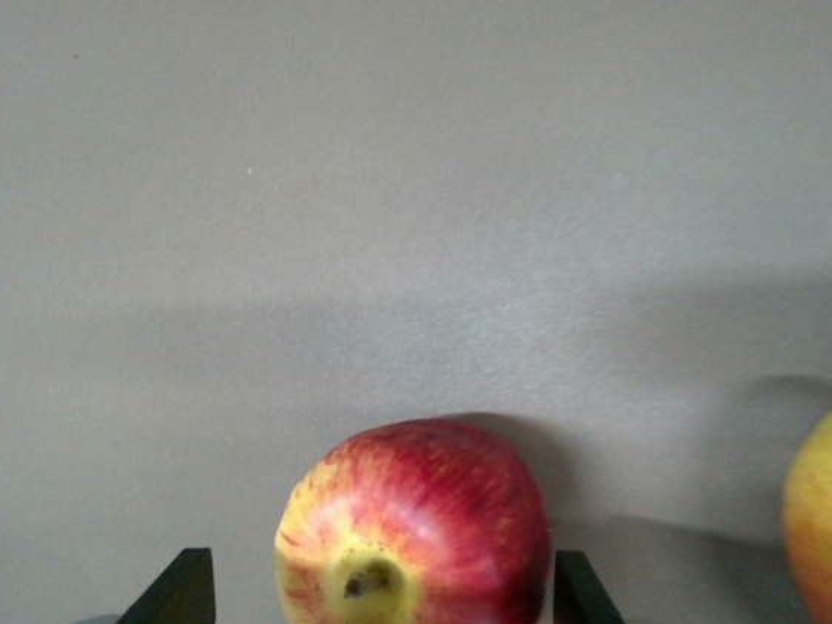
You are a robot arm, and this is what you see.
What lateral correction lines the TCP up with the apple @ (413, 562)? A rough figure will do. Reply in plain English.
1 centimetre to the right, approximately.
How far does the camera sit from the apple @ (413, 562)? A rough figure will do. Reply in plain English.
The apple @ (413, 562) sits about 13 centimetres away.
From what the wrist cam shows, up or down to be dead-on the apple @ (413, 562)? Reply in plain English.
Head up to aim at the apple @ (413, 562).
